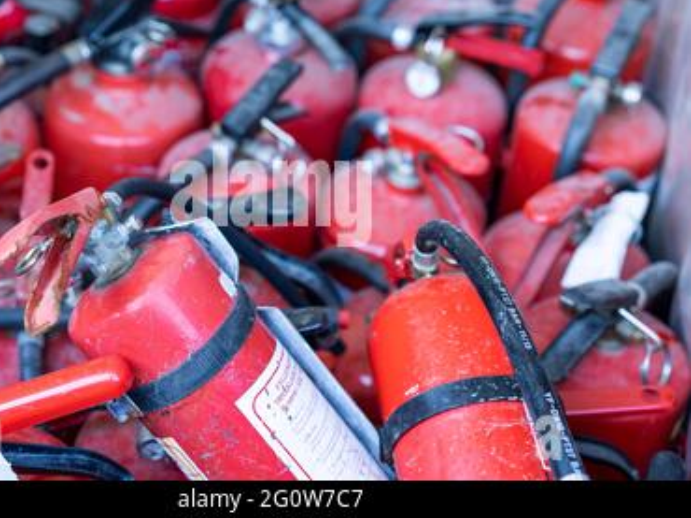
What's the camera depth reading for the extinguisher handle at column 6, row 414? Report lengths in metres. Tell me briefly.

Around 1.25m.

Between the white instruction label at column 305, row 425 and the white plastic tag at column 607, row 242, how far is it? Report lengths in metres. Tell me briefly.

Just about 0.50m.

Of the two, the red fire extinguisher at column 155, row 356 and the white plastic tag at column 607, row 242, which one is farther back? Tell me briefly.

Probably the white plastic tag.

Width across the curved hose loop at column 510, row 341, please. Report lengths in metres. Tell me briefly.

Something like 0.02m.

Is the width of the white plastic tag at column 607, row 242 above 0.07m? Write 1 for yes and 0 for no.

0

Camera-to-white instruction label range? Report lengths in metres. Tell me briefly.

Close to 1.33m.

